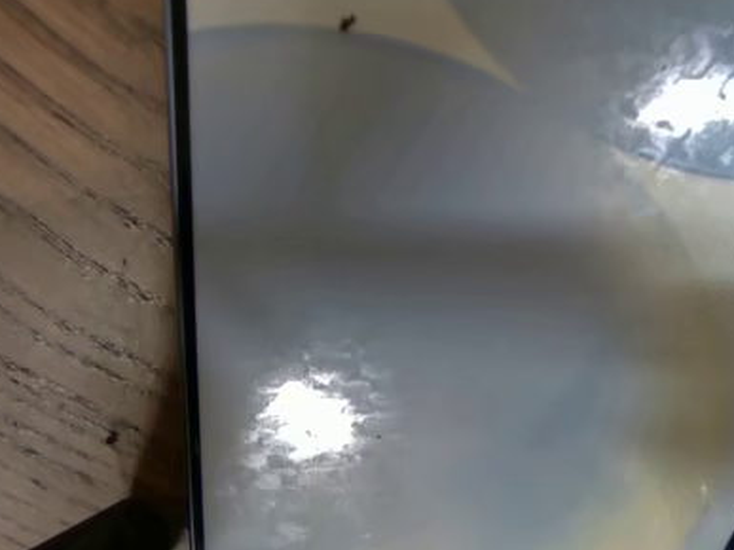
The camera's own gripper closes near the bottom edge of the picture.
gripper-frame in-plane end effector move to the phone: Right by 1.3 cm, then up by 5.6 cm.
